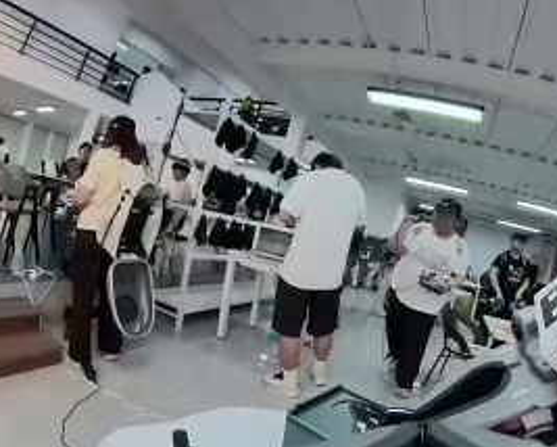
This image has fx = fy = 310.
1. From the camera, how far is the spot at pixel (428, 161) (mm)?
Roughly 4445mm
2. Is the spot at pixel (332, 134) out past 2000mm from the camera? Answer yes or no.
Yes
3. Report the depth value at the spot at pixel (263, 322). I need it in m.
Roughly 3.251m
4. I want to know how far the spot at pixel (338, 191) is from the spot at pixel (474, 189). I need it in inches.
Roughly 131.4in
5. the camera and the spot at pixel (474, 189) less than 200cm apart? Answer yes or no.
No
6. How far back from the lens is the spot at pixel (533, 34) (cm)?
Roughly 163.6cm
